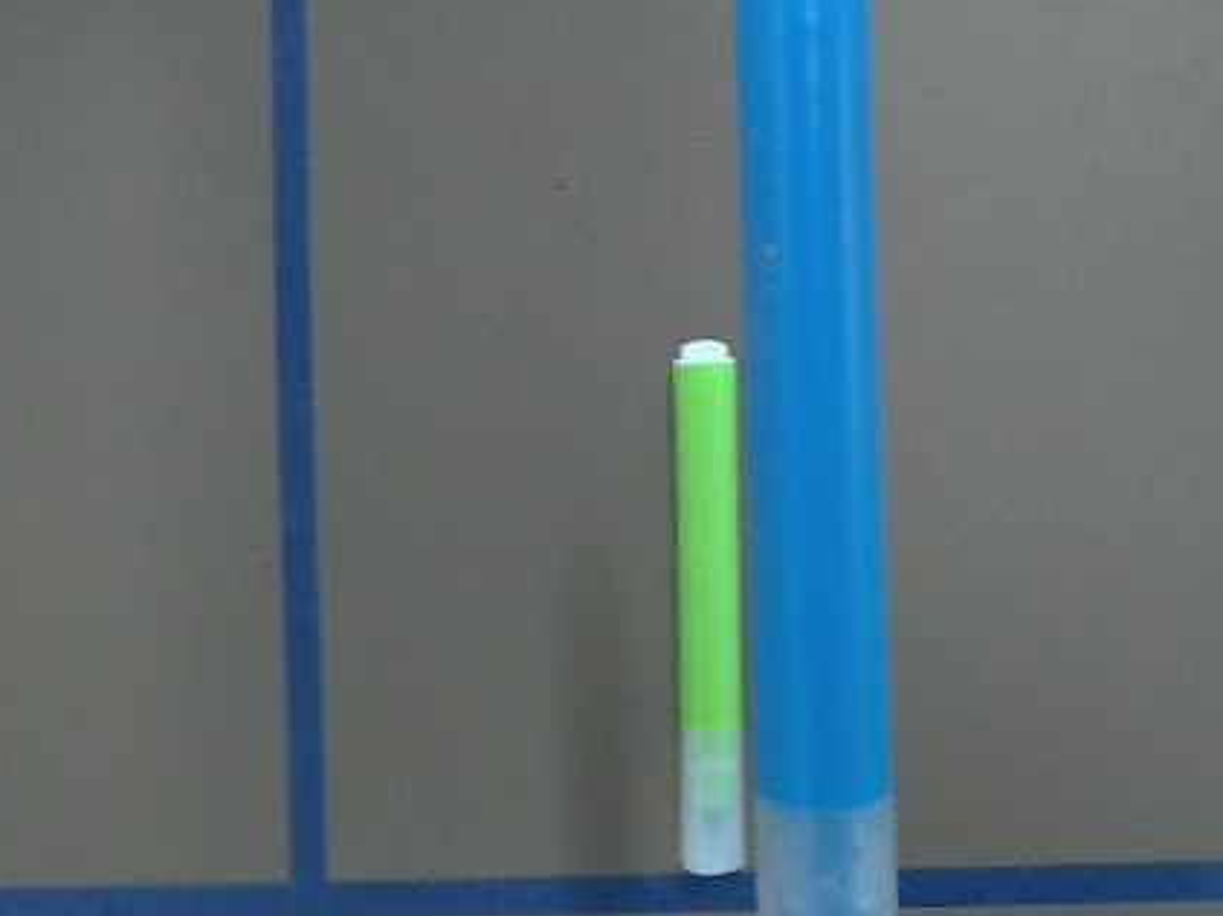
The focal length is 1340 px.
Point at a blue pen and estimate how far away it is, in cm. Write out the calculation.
Location: (807, 68)
Edges: (748, 491), (882, 487)
Apparent size = sqrt((882 - 748)^2 + (491 - 487)^2) = 134 px
Real size ≈ 1.4 cm
Depth = focal length * real size / apparent size = 1340 * 1.4 / 134 = 14.0 cm
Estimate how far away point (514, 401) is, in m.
0.371
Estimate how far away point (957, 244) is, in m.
0.369
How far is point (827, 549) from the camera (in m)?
0.141
